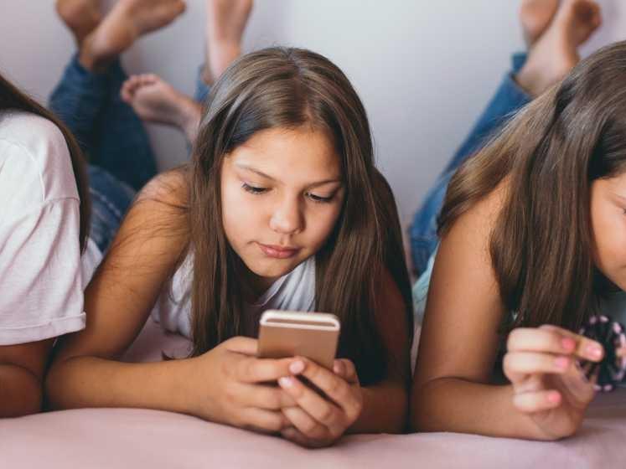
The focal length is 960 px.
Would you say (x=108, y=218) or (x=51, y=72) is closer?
(x=108, y=218)

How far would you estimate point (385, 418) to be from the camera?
1.14m

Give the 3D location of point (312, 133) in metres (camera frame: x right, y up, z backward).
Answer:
(0.00, 0.11, -1.09)

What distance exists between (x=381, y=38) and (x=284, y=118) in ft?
4.07

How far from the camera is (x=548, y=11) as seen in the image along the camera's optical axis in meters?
2.00

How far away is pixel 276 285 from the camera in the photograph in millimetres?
1258

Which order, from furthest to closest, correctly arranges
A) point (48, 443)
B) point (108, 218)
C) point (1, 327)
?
point (108, 218)
point (1, 327)
point (48, 443)

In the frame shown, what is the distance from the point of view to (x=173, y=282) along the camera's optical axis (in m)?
1.27

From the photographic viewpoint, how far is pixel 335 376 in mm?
962

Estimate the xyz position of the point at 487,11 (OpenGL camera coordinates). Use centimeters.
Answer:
(40, 52, -227)

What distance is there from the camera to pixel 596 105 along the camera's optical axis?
1119 mm

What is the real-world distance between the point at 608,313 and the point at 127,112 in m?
1.19

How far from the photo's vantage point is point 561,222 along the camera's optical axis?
3.70 ft

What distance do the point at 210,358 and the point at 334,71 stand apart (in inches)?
14.5

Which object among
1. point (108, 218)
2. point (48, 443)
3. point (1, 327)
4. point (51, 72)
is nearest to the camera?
point (48, 443)

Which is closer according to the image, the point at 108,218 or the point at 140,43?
the point at 108,218

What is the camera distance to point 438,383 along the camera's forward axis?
115cm

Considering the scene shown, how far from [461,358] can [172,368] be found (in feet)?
1.12

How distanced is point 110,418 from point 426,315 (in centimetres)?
42

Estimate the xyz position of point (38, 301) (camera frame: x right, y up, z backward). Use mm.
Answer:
(-326, -80, -1121)

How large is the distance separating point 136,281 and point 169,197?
118 mm

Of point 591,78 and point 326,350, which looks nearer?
point 326,350

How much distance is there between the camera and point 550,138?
1.17 meters
